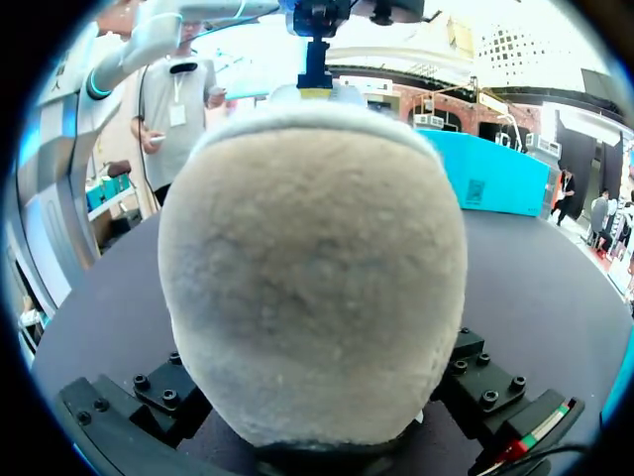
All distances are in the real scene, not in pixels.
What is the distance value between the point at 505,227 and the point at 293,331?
39.7 cm

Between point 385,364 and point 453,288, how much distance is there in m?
0.024

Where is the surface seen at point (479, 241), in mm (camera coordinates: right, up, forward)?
(205, 3, 234)

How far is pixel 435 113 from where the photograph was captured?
174.77 inches

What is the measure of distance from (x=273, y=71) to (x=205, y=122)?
0.663 meters

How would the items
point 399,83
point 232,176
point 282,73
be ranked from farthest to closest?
point 399,83
point 282,73
point 232,176

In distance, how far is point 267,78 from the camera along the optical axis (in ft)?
3.441

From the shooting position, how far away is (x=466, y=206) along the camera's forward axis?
1.079ft

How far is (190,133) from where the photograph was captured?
2.352 feet

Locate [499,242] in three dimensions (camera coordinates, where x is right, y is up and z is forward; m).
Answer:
(0.246, 0.002, 0.231)

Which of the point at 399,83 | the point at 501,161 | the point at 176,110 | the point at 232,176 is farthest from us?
the point at 399,83

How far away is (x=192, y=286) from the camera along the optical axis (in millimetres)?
38

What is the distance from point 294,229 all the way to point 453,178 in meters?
0.401

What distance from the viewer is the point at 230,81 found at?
3.241 ft

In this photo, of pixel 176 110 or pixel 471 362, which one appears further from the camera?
pixel 176 110

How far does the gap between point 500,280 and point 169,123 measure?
3.801 ft

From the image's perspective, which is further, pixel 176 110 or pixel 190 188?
pixel 176 110

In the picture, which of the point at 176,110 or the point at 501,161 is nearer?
the point at 501,161

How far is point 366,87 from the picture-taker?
449.9 cm

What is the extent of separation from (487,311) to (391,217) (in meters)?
0.167

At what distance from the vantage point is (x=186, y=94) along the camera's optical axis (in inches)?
23.98

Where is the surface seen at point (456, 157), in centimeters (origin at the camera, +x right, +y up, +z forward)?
(23.2, 16.0, 31.2)

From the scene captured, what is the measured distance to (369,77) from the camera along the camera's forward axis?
4265mm
